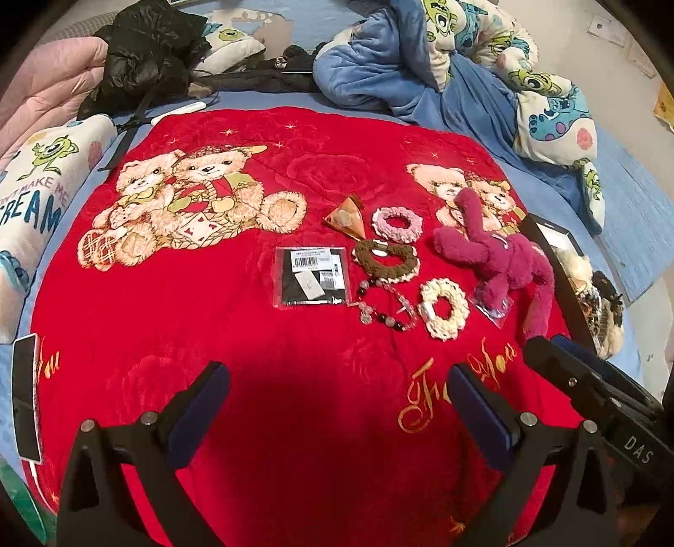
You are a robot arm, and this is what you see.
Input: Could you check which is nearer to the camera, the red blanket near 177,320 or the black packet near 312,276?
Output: the red blanket
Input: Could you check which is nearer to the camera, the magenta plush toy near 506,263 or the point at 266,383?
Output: the point at 266,383
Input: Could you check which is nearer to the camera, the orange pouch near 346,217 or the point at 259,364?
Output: the point at 259,364
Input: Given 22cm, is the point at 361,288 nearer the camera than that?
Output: no
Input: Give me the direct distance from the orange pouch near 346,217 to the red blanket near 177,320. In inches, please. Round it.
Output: approx. 9in
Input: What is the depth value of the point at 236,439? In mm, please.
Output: approx. 190mm
